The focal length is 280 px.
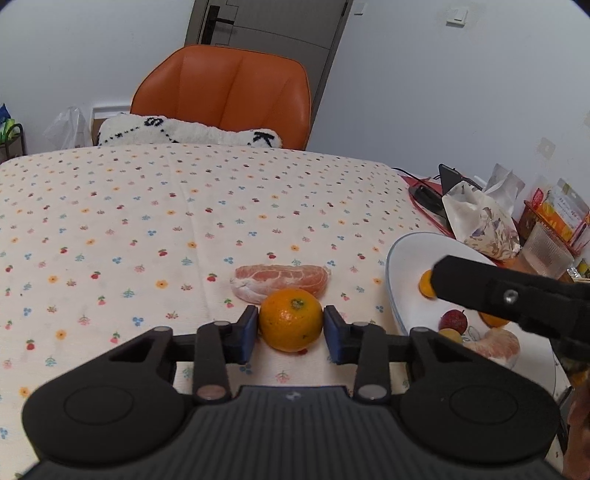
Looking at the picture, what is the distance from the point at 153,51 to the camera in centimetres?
104.2

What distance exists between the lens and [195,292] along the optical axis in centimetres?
17.8

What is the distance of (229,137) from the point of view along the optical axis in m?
0.591

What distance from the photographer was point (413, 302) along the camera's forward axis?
215 millimetres

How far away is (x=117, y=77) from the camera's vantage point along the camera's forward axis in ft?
3.426

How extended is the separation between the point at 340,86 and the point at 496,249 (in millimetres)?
1427

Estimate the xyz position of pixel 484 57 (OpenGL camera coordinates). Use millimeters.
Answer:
(682, 672, -614)

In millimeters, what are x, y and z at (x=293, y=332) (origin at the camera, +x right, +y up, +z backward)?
(1, -47, -145)

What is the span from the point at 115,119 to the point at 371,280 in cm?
69.6

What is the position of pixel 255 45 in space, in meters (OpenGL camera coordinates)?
(-0.209, 1.128, -1.224)

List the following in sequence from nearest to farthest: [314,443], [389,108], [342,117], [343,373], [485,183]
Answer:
1. [314,443]
2. [343,373]
3. [485,183]
4. [389,108]
5. [342,117]

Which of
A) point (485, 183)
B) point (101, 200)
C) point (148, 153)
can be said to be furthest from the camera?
point (485, 183)

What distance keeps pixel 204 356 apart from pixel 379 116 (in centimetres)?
134.4

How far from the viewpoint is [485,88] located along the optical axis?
65.4cm

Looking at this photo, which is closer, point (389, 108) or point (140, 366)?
point (140, 366)

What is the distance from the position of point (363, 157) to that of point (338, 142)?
247 mm

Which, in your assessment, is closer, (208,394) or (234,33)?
(208,394)

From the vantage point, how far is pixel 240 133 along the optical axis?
0.604 meters

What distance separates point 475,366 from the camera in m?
0.061

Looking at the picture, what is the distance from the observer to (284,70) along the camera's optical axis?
0.594 meters

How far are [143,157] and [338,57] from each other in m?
1.569

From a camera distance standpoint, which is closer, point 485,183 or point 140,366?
point 140,366

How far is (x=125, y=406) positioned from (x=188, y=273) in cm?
14.7
